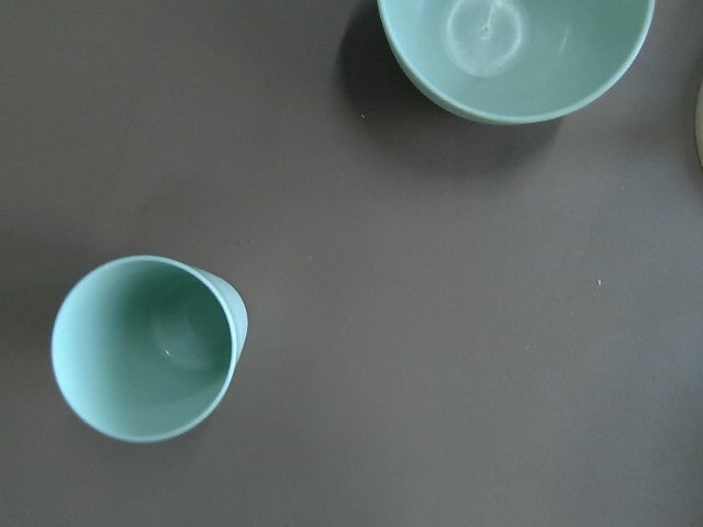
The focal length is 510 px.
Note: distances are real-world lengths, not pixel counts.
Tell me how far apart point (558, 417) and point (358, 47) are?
0.810ft

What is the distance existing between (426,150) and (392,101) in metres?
0.035

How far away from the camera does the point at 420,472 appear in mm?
297

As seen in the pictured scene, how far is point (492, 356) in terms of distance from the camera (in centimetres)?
29.8

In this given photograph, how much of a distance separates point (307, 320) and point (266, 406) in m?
0.056

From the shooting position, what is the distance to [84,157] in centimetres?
29.4

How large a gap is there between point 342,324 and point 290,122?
0.122m

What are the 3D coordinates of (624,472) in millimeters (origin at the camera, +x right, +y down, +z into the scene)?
(161, 125, 300)

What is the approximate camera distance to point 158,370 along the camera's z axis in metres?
0.273

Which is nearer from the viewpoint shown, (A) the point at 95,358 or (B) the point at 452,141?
(A) the point at 95,358

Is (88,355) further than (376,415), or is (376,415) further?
(376,415)

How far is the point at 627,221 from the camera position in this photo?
0.984ft

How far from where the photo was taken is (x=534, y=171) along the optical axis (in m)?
0.299

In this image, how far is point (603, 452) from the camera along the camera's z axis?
29.9cm

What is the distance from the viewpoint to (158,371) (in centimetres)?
27.3

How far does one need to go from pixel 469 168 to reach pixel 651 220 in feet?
0.370

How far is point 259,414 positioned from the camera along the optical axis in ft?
0.970

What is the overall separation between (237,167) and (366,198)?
7.7 centimetres

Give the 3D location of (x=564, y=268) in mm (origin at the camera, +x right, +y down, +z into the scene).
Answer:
(124, 4, 299)

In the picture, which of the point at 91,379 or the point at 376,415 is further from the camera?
the point at 376,415

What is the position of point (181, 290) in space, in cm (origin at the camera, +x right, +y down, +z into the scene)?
(-9.8, 1.6, 29.1)
